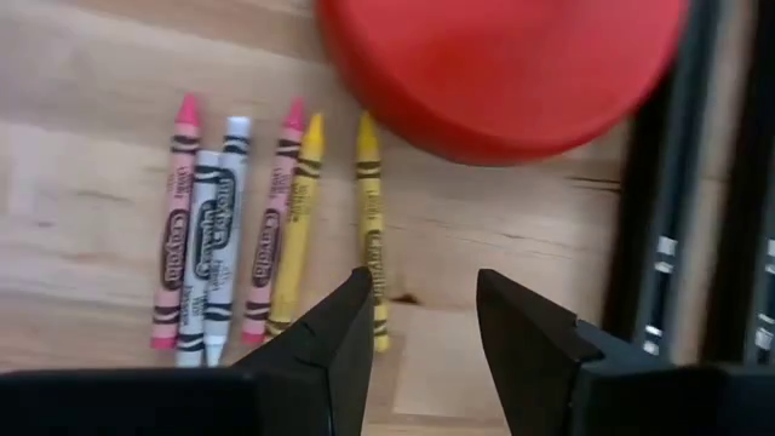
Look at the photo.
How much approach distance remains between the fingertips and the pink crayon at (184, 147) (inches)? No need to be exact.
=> 2 in or so.
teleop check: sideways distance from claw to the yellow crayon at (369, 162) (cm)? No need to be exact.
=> Best guess: 2 cm to the left.
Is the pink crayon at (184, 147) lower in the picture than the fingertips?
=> Nope.
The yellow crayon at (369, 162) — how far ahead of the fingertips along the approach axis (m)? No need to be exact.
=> Estimated 0.06 m.
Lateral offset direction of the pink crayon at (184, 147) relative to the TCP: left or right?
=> Left!
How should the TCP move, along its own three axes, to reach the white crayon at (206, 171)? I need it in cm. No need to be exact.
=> You'd move 8 cm to the left, 2 cm up and 4 cm forward.
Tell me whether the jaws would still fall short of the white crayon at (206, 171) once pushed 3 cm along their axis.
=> yep
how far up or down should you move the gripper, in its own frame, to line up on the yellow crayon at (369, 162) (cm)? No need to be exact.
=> It's 2 cm up.
